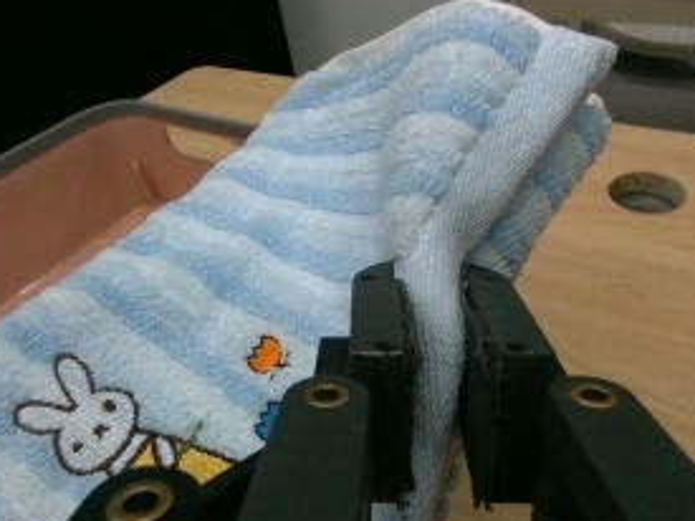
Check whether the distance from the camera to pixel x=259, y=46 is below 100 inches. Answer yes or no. Yes
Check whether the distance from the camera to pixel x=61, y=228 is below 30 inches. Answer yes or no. Yes
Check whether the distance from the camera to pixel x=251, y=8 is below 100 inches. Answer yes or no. Yes
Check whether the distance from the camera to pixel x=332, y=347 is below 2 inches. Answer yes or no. No
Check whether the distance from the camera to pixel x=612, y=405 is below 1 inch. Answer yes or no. No
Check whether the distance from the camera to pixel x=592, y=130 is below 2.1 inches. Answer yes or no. No
